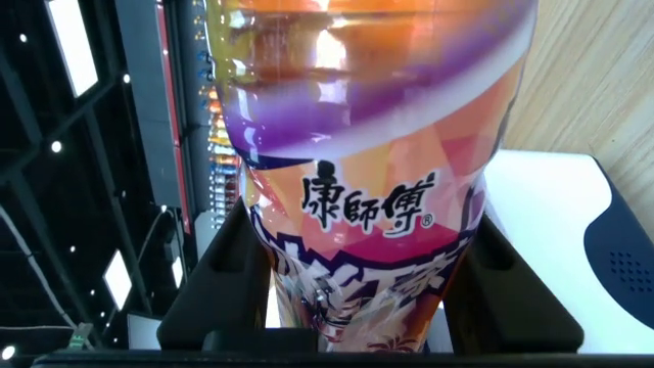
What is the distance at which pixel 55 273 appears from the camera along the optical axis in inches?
110.51

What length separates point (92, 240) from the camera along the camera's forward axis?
3.151 metres

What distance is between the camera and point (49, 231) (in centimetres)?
274.0

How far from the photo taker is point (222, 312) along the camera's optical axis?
0.229ft

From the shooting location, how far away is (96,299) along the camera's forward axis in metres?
3.217

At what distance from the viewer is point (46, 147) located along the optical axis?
269.9cm

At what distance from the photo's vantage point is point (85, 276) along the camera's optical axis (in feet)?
10.142

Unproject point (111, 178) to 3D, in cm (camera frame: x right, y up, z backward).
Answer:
(-209.8, 4.3, -333.3)

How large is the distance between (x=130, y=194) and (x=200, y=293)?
4076 millimetres

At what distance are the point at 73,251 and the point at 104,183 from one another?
672 millimetres

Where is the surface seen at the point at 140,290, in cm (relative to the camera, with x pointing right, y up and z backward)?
(-206.8, -121.3, -379.5)

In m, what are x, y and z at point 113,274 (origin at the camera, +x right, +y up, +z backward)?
(-2.136, -0.929, -3.425)

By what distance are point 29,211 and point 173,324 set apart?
10.999ft

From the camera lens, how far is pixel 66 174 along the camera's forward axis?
286.8 centimetres

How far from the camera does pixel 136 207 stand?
3.699m
